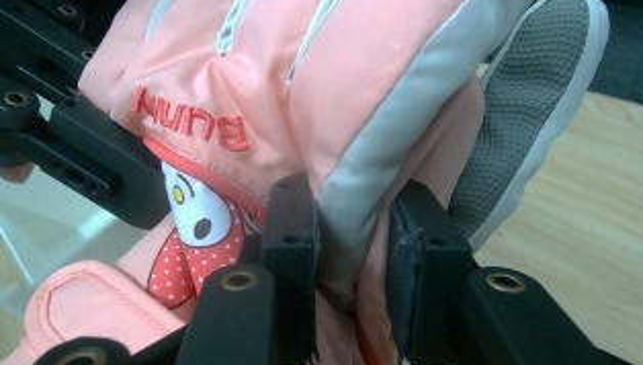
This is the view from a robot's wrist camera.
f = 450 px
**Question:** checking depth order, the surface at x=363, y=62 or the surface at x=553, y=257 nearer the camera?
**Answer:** The surface at x=363, y=62.

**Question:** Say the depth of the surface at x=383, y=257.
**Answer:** About 9.1 cm.

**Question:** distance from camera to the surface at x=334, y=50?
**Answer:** About 8.4 cm.

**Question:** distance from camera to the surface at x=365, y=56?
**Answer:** About 7.9 cm.

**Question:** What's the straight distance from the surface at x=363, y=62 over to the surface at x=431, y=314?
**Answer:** About 4.5 cm.

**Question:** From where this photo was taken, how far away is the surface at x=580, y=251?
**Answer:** About 32.3 cm.

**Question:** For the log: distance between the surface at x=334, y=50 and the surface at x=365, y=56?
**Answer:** About 0.7 cm.

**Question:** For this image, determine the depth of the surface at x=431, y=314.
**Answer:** About 7.7 cm.

